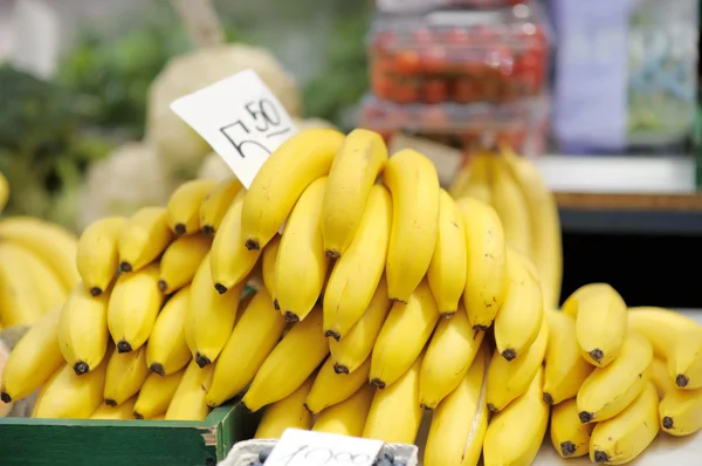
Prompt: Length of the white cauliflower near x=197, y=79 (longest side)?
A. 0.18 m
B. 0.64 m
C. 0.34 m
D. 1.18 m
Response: A

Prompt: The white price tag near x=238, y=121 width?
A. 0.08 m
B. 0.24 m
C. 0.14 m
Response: A

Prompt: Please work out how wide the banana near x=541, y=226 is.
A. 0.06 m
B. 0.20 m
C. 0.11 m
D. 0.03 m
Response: D

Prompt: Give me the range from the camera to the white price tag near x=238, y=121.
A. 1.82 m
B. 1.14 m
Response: B

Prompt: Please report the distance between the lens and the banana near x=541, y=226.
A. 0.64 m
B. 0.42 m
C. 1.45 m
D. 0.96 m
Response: C

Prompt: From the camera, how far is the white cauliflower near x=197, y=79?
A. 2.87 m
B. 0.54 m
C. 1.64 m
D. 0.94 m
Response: C

